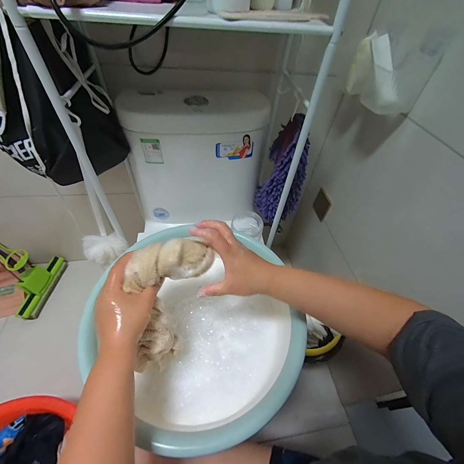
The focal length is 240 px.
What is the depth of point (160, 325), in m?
0.322
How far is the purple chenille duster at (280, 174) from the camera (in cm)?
66.5
